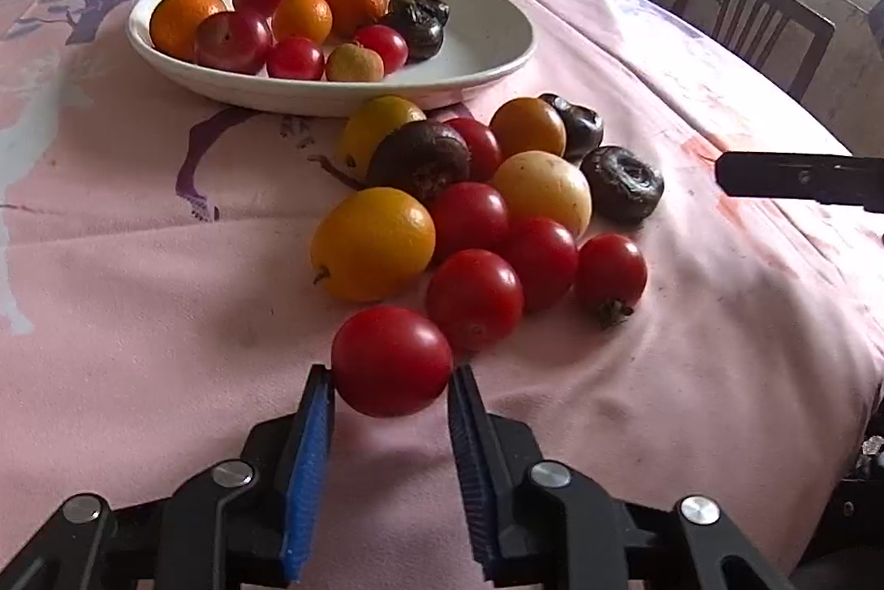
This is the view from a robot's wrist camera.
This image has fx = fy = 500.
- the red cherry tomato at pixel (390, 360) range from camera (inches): 4
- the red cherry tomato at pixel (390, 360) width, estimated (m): 0.03
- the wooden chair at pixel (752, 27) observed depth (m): 0.76
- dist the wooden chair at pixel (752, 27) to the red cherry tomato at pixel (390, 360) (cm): 112
